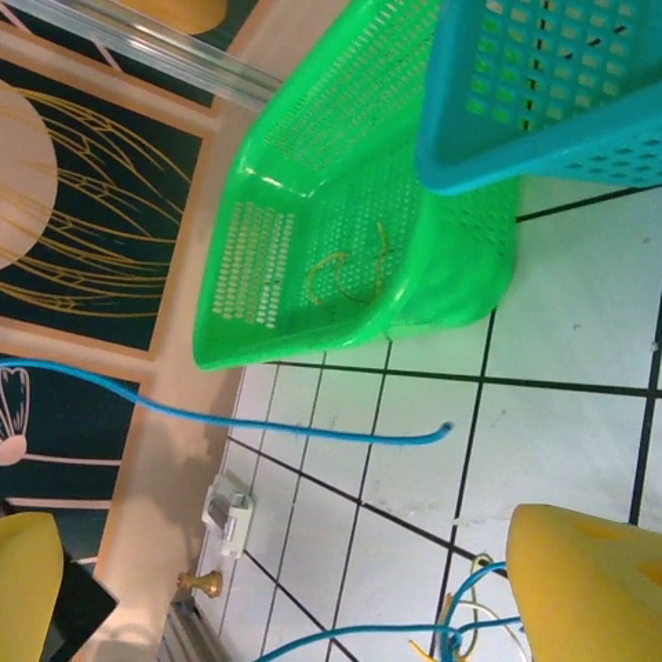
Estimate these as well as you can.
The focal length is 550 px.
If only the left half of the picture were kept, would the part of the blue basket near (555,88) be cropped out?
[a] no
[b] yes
b
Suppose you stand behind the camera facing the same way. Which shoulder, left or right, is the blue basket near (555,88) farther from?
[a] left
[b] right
a
